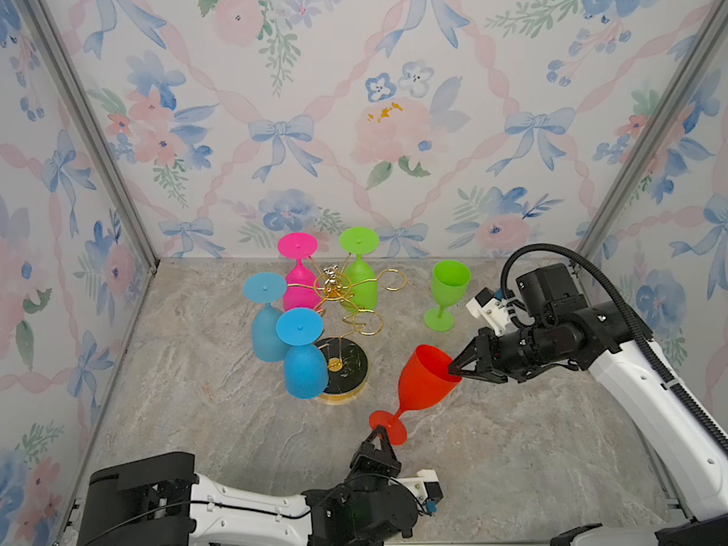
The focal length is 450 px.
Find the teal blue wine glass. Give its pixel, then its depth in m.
(266, 288), 0.773 m
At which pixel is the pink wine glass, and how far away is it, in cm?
(302, 289), 77.5 cm
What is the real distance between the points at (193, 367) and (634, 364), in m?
0.858
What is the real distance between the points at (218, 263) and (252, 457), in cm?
57.0
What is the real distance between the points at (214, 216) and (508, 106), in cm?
73.9
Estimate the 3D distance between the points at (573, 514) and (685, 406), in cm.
47.5
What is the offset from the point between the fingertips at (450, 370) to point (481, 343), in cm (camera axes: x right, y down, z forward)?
3.2, -5.0, -5.7
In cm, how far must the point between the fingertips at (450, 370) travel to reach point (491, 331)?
10.7
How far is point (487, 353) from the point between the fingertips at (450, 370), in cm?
10.8
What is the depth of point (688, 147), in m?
0.891
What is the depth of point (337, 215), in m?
1.161
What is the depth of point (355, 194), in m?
1.108
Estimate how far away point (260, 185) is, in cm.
108.6
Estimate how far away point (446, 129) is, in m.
0.984
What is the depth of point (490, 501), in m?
0.845
